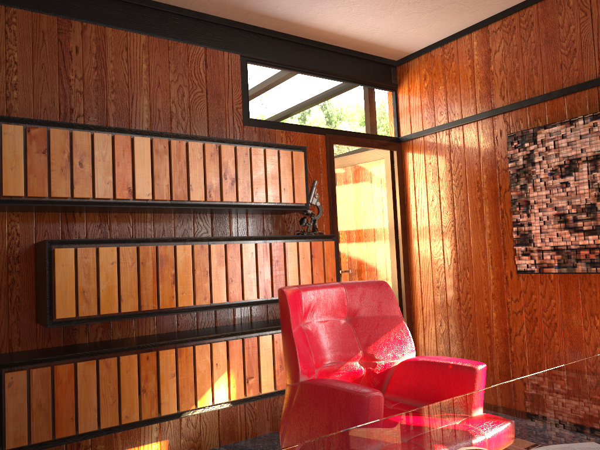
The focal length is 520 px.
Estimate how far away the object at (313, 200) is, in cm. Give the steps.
Endpoints: (314, 180), (315, 235)
True size ≈ 34.7 cm
Size in pixels = √((315 - 314)² + (235 - 180)²) = 55 px
Depth = focal length × true size / size in pixels = 520 × 34.7 / 55 = 328.1 cm
